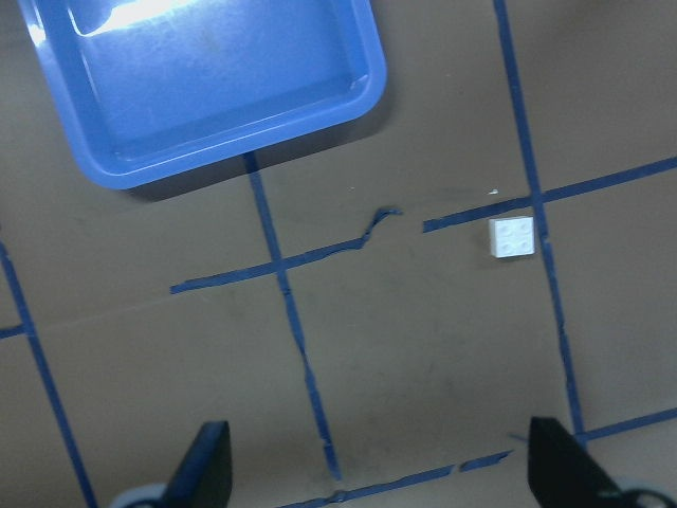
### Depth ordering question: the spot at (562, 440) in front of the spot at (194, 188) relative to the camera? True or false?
True.

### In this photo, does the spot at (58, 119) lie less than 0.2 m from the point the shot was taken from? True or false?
False.

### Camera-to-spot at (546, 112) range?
~0.425 m.

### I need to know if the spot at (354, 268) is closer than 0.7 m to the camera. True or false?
True.

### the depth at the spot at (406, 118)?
~0.426 m.

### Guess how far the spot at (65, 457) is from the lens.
~0.472 m.

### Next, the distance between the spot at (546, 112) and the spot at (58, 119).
~0.423 m.

